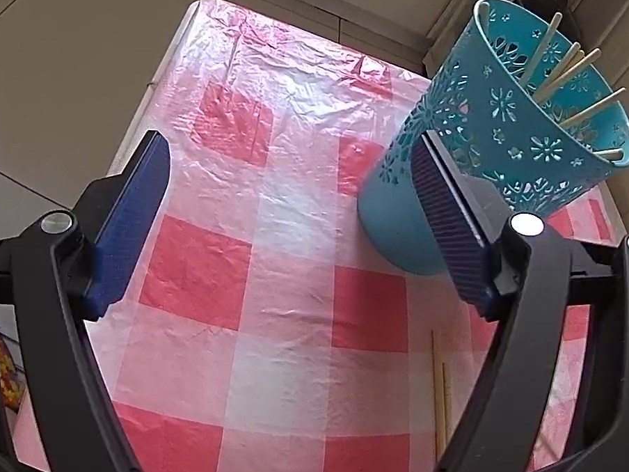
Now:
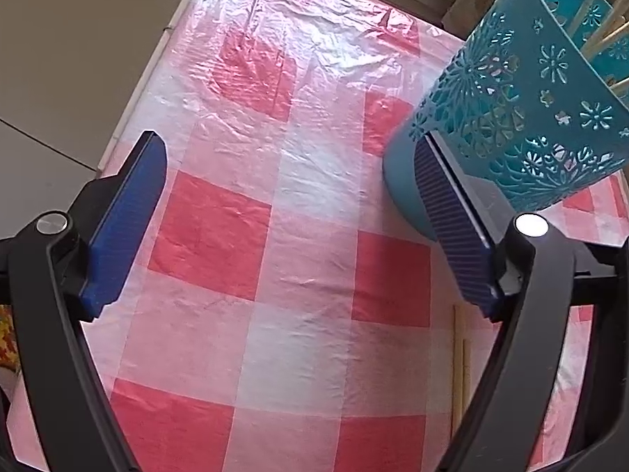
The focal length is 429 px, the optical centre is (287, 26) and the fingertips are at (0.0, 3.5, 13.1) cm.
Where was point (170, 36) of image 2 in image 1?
[153, 91]
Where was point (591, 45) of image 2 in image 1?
[550, 81]
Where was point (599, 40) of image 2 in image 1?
[558, 75]
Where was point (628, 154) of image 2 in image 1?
[585, 181]
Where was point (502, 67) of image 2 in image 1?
[457, 110]
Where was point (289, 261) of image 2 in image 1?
[269, 295]
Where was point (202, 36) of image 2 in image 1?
[183, 90]
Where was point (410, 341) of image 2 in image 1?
[389, 366]
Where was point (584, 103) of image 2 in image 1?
[534, 138]
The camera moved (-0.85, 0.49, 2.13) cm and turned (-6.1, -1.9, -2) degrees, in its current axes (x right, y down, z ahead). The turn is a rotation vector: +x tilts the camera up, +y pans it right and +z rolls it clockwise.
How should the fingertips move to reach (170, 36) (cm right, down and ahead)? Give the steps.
Same point in image 1: (153, 91)
Lens distortion: small
With the camera's turn undone = (153, 91) rotated by (6.1, 1.9, 2) degrees = (168, 40)
Shift in y = 40 - 36 = 4 px, too small to triangulate
Depth by eye ≈ 26.0 cm
Right of the camera ≈ -7.3 cm
Down from the camera ≈ 0.6 cm
From the fingertips = (right, down, depth) - fingertips = (-7.3, 0.6, 26.0) - (0.0, 3.5, 13.1) = (-7.3, -2.9, 12.9) cm
Would closing now pinch that exact spot? no
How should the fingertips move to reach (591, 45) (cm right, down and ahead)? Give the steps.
Same point in image 1: (550, 81)
Lens distortion: too large to triangulate
Depth by eye ≈ 22.8 cm
Right of the camera ≈ 19.8 cm
Down from the camera ≈ 1.2 cm
From the fingertips = (right, down, depth) - fingertips = (19.8, 1.2, 22.8) - (0.0, 3.5, 13.1) = (19.8, -2.3, 9.7) cm
Would closing now pinch that exact spot? no
